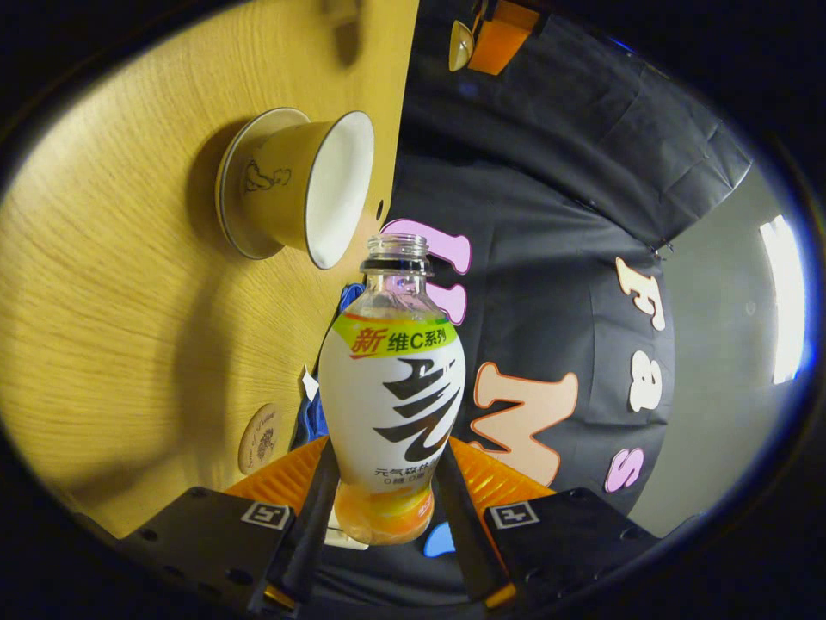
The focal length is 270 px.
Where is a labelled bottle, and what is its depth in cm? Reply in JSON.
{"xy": [392, 347], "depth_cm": 7.9}
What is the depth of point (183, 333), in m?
0.100
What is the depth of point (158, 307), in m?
0.080
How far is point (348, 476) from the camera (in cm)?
9.7
